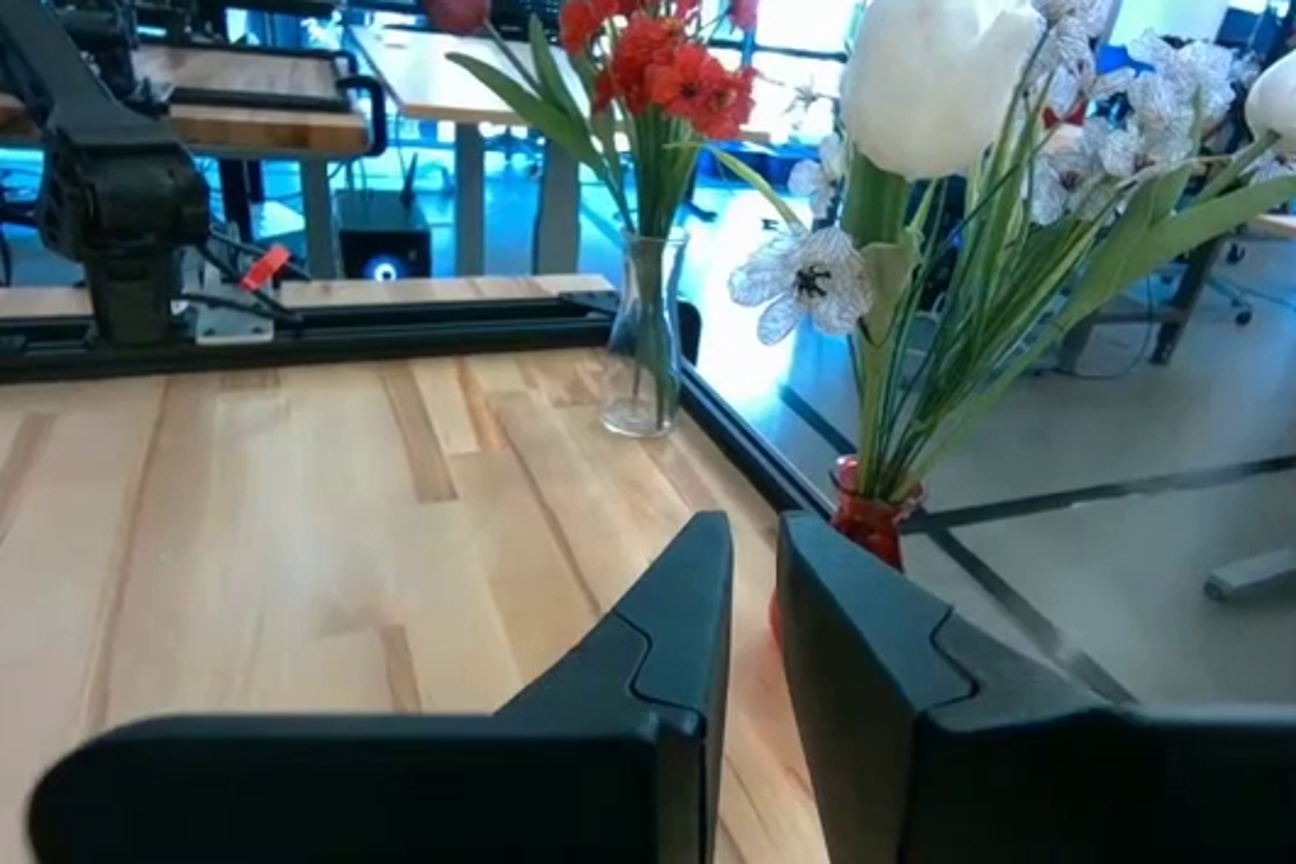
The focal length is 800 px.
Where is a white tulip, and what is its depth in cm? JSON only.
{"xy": [950, 35], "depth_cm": 15.5}
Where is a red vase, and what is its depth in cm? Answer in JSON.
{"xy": [870, 518], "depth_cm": 34.2}
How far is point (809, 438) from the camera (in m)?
2.371
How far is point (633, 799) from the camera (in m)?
0.034
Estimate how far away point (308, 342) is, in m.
0.592
